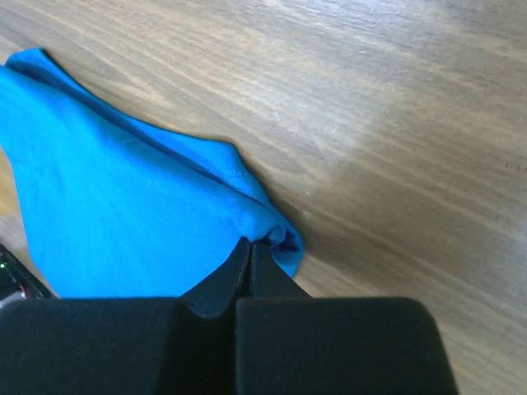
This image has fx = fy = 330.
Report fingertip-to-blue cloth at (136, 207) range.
around 8.1 centimeters
